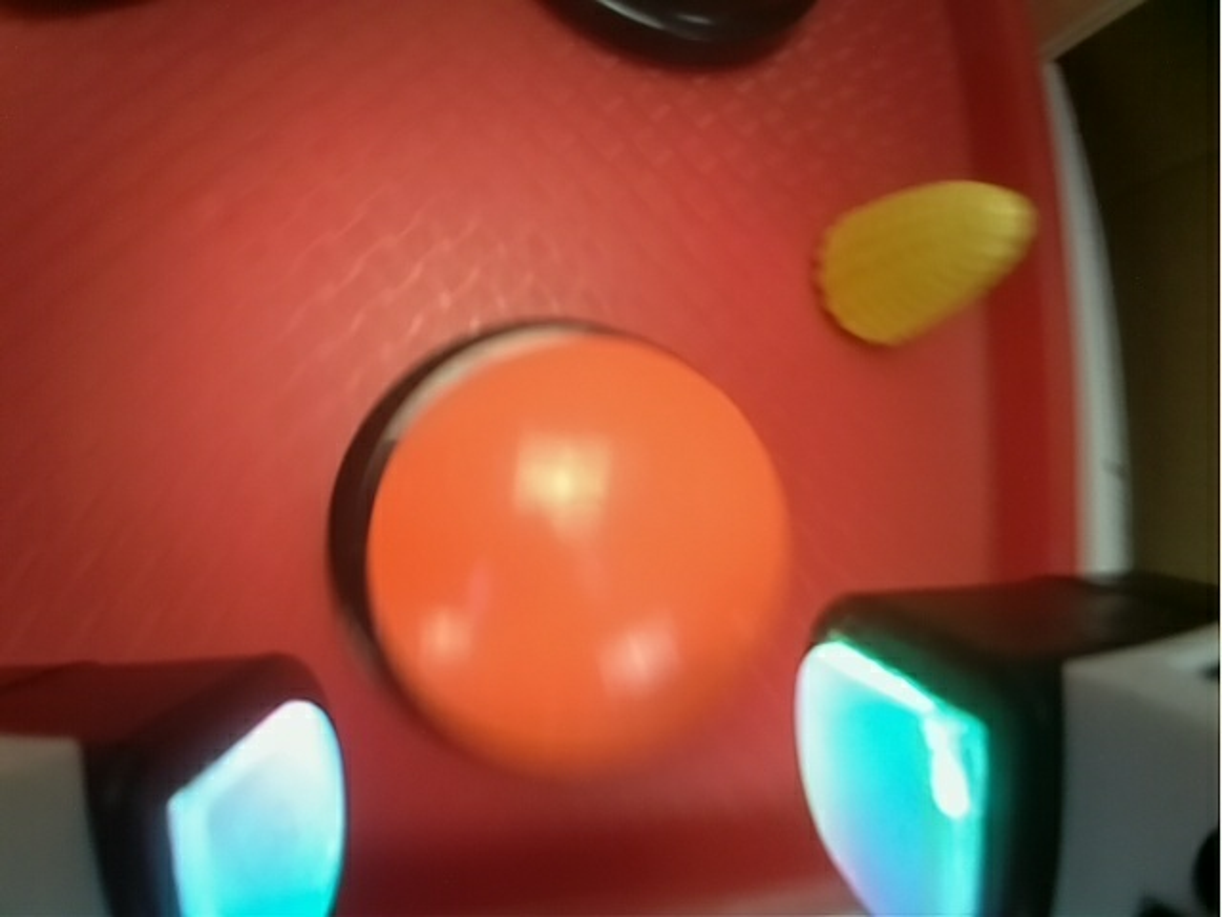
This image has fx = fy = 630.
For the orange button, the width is 6.9 cm.
